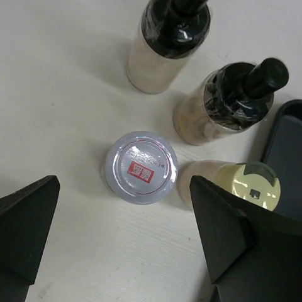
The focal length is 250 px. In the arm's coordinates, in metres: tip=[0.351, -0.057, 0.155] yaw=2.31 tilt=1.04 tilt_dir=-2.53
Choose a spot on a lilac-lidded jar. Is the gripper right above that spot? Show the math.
Lilac-lidded jar: at (141, 167)
Spot straight below the gripper: (112, 183)
Error right in the picture ≈ 0.023 m
Error up in the picture ≈ 0.014 m
Picture right, in the arm's axes = (cos(yaw), sin(yaw)) = (cos(2.31), sin(2.31)) = (-0.674, 0.739)
Picture up, in the arm's axes = (-sin(yaw), cos(yaw)) = (-0.739, -0.674)
Move = error right × picture right + error up × picture up = 0.023 × (-0.674, 0.739) + 0.014 × (-0.739, -0.674) = (-0.026, 0.008) m
Goal = tip + move = (0.351, -0.057) + (-0.026, 0.008) = (0.325, -0.049) m
Length of the move = √((-0.026)² + 0.008²) = 0.027 m
Lined up (within 0.02 m)? 0.027 ≥ 0.02, so no
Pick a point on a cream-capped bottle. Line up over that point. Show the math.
Cream-capped bottle: at (230, 185)
Spot straight below the gripper: (112, 183)
Error right in the picture ≈ 0.096 m
Error up in the picture ≈ -0.002 m
Picture right, in the arm's axes = (cos(yaw), sin(yaw)) = (cos(2.31), sin(2.31)) = (-0.674, 0.739)
Picture up, in the arm's axes = (-sin(yaw), cos(yaw)) = (-0.739, -0.674)
Move = error right × picture right + error up × picture up = 0.096 × (-0.674, 0.739) + (-0.002) × (-0.739, -0.674) = (-0.063, 0.072) m
Goal = tip + move = (0.351, -0.057) + (-0.063, 0.072) = (0.288, 0.015) m
Length of the move = √((-0.063)² + 0.072²) = 0.096 m
Lined up to begin with (within 0.02 m)? 0.096 ≥ 0.02, so no
